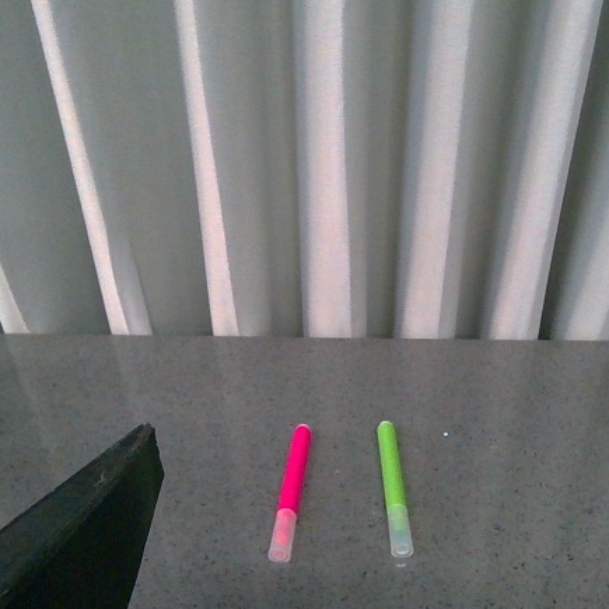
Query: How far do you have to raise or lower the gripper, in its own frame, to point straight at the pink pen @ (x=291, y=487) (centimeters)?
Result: Down: 26.3 cm.
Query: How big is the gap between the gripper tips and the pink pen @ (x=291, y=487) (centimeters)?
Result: 35.5 cm.
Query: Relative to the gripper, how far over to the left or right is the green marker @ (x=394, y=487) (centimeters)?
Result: Right: 3.8 cm.
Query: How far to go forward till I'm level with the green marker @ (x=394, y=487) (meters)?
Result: 0.236 m.
